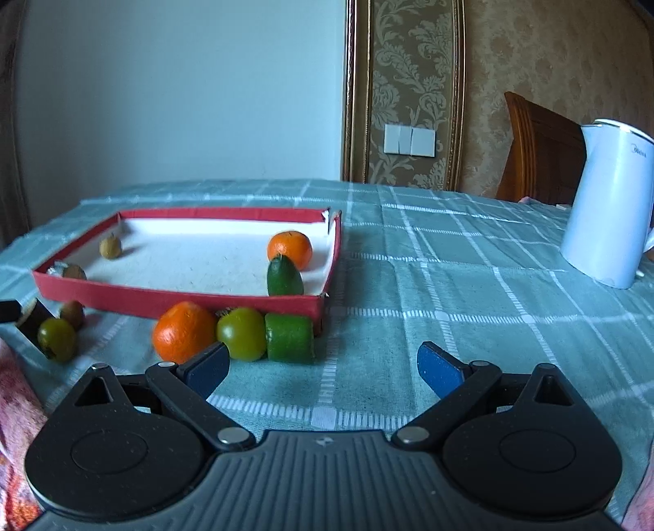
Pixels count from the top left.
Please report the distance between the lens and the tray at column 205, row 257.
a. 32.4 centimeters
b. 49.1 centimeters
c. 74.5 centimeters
a
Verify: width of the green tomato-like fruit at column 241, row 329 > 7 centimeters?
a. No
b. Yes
a
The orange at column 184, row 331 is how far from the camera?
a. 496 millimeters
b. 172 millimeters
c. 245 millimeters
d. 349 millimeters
b
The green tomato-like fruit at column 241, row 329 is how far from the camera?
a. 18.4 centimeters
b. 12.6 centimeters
a
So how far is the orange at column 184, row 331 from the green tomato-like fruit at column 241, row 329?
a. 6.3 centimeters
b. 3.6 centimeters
b
